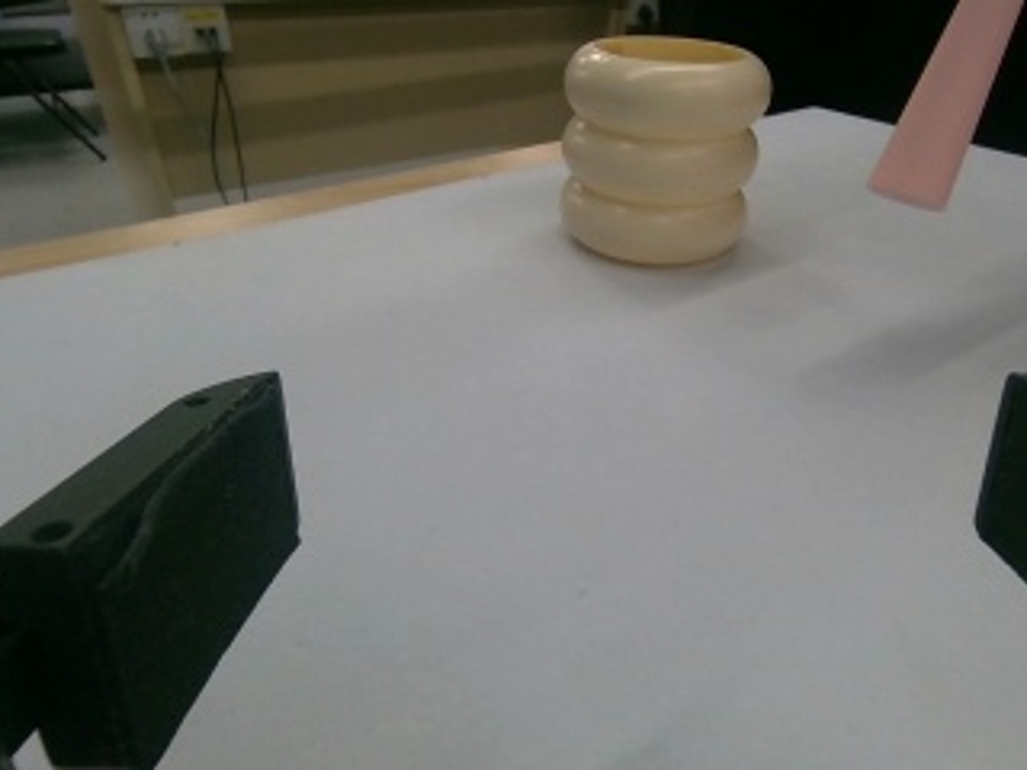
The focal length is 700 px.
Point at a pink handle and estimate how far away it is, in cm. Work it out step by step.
Location: (913, 178)
Opposite edges: (920, 85), (980, 108)
Size in pixels = √((980 - 920)² + (108 - 85)²) = 64 px
Physical size ≈ 2.3 cm
Distance from the camera = focal length × physical size / size in pixels = 700 × 2.3 / 64 = 25.2 cm
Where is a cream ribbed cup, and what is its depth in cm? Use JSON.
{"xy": [669, 94], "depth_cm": 31.6}
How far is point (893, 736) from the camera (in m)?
0.16
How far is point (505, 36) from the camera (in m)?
1.65
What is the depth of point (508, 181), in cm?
47.4
